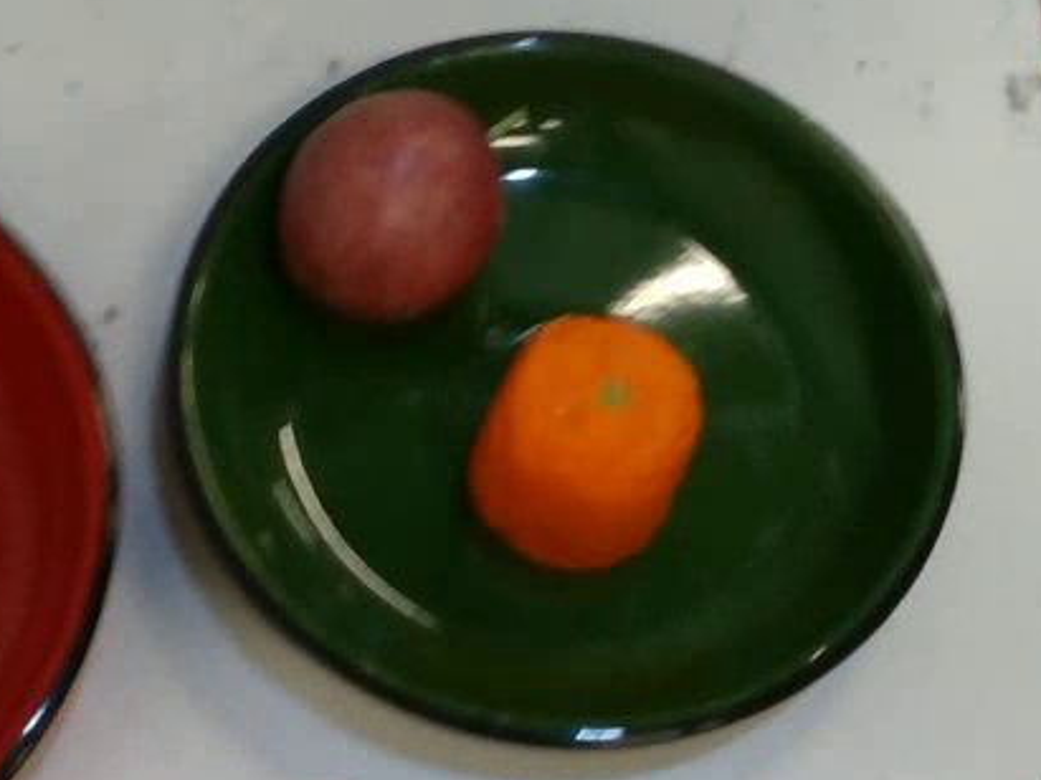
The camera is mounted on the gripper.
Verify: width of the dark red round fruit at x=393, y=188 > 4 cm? Yes.
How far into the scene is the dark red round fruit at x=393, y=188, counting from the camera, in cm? The camera is 42 cm from the dark red round fruit at x=393, y=188.
